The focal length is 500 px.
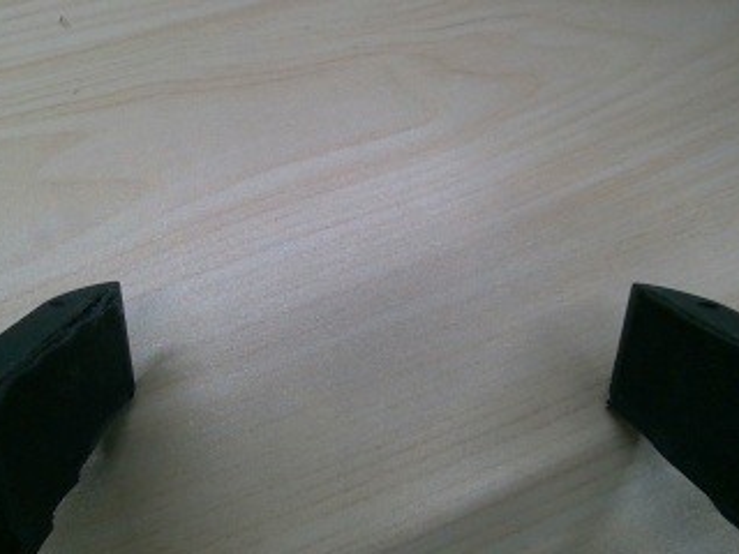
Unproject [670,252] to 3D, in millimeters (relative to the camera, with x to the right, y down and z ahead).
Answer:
(66, -5, 117)

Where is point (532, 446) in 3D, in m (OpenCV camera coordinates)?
(0.030, 0.031, 0.095)

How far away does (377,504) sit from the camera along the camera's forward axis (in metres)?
0.089

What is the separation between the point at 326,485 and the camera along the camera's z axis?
8.9 cm

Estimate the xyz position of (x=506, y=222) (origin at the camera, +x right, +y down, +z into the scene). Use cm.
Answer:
(3.1, -1.2, 11.7)

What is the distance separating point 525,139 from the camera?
128 mm

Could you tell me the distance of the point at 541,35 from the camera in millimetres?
146

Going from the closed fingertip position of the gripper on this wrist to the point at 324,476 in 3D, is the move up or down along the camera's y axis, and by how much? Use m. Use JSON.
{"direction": "down", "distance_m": 0.029}

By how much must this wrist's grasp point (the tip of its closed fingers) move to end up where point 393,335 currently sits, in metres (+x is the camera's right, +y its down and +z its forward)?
(0.005, 0.004, -0.011)

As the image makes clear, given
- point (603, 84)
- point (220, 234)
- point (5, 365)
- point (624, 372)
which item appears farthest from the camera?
point (603, 84)

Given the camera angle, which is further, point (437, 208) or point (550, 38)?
point (550, 38)

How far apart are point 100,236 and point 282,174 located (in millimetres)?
44

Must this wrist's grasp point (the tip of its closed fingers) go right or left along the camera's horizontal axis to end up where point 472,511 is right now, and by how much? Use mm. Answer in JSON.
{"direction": "right", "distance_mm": 18}

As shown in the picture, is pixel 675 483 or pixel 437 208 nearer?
pixel 675 483

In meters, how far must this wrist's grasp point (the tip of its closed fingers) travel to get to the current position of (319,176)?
0.034

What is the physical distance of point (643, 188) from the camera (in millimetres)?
124

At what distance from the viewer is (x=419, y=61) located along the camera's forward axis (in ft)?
0.454

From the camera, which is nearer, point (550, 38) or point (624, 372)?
point (624, 372)

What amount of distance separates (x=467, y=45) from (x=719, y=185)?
7.2 centimetres

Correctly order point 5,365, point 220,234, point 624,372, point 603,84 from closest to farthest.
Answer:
point 5,365, point 624,372, point 220,234, point 603,84

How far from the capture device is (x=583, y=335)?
0.106 metres

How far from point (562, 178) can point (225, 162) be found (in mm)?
81

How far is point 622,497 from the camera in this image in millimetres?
93

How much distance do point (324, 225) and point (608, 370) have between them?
0.066 metres

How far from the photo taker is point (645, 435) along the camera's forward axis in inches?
3.50

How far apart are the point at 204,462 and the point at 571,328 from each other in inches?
3.04
